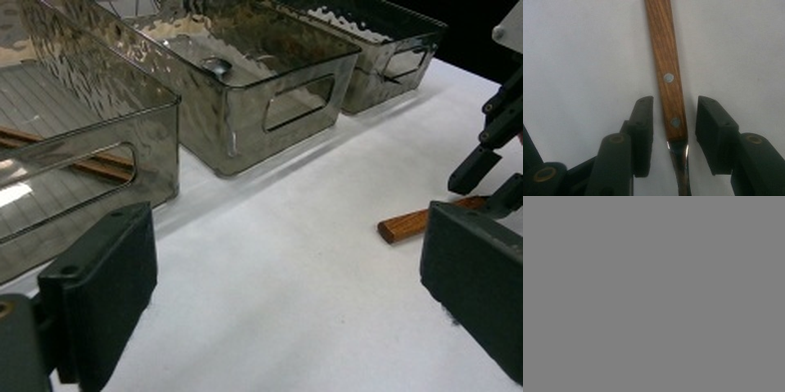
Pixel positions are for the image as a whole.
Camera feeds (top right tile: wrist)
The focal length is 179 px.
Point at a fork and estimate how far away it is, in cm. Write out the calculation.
Location: (666, 68)
Edge pixels: (660, 99), (682, 95)
Apparent size = √((682 − 660)² + (99 − 95)²) = 22 px
Actual size ≈ 1.3 cm
Depth = focal length × actual size ÷ apparent size = 179 × 1.3 ÷ 22 = 10.6 cm
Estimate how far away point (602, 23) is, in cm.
12.2
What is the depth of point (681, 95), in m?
0.107
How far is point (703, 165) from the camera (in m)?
0.116
